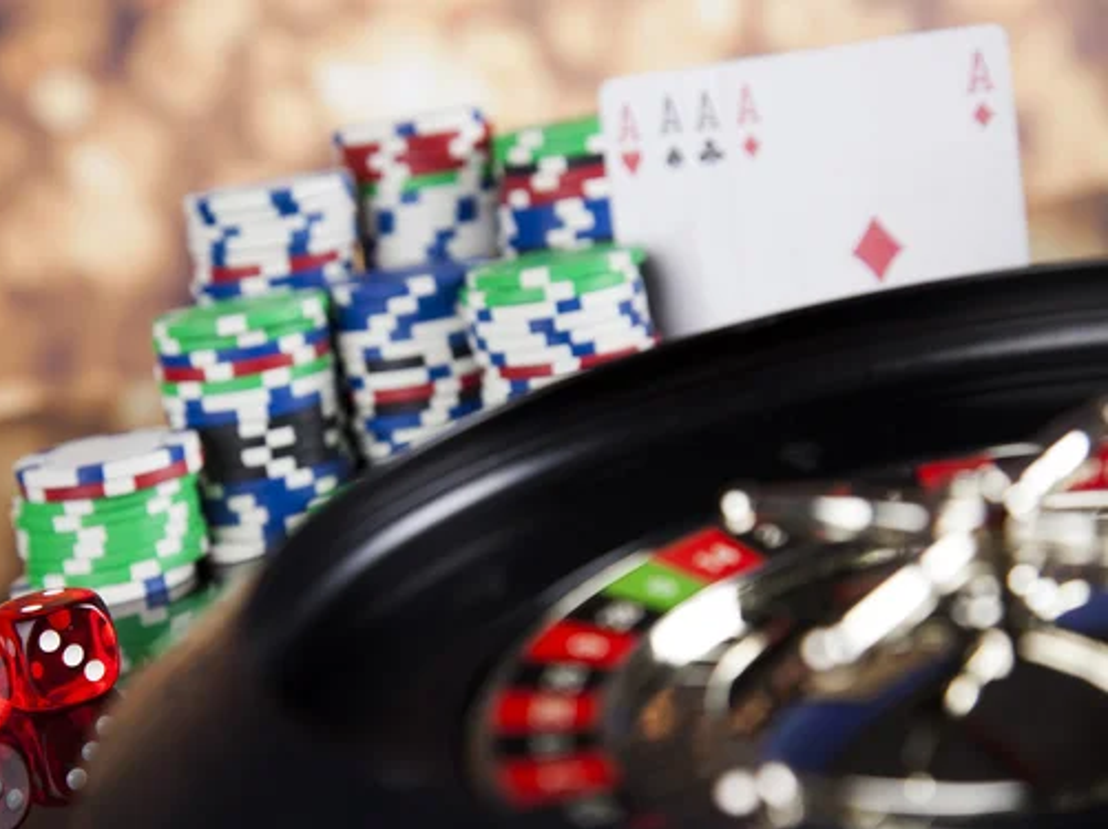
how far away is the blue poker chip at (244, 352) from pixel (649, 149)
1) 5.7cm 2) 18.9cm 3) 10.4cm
3
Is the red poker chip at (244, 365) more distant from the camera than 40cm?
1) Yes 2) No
1
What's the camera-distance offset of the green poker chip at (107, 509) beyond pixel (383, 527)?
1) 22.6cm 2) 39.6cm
1
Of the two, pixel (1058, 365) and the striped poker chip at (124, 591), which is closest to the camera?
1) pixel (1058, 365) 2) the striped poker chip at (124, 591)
1
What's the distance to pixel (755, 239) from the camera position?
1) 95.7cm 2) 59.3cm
2
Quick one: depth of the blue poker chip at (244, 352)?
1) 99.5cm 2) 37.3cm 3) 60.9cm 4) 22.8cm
3
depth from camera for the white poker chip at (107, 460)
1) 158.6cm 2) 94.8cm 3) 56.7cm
3
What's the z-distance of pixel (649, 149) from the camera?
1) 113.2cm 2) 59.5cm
2
